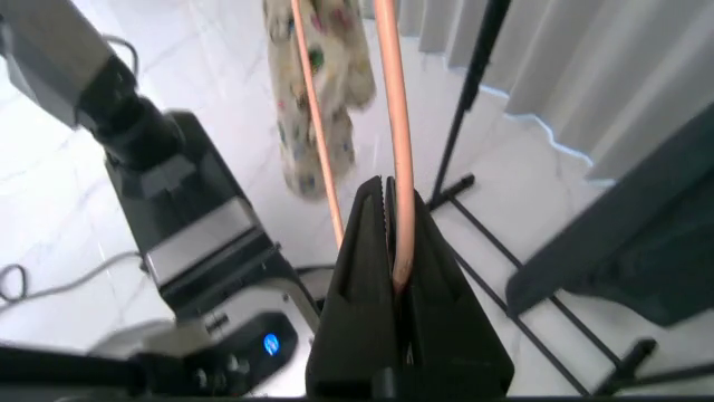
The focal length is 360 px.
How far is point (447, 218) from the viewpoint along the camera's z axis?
125.0cm

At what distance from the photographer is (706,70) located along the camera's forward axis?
925 mm

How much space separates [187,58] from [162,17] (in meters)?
0.393

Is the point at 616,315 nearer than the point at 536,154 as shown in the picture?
Yes

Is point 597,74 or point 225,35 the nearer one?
point 597,74

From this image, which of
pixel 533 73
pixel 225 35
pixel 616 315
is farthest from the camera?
pixel 225 35

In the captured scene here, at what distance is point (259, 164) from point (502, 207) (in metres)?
0.907

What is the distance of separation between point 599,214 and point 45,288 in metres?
1.477

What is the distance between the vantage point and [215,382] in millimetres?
380

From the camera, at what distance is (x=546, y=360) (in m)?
0.991

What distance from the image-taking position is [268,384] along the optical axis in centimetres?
38.4

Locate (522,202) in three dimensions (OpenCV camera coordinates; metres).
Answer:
(0.610, 0.013, 1.284)

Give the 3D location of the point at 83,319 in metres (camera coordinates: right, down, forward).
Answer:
(-0.800, 0.359, 1.050)

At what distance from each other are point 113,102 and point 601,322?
1295 millimetres

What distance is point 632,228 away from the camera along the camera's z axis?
0.504 metres

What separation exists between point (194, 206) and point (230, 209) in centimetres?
5.1

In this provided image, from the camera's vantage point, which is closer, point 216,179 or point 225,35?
point 216,179

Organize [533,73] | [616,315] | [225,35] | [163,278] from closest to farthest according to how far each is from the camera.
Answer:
[163,278]
[616,315]
[533,73]
[225,35]

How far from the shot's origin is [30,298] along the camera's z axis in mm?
1095

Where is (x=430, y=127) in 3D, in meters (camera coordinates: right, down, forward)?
(0.317, -0.293, 1.480)

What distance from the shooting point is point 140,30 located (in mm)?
1791

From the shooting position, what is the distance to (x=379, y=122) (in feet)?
4.907

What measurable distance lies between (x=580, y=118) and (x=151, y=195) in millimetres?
1407
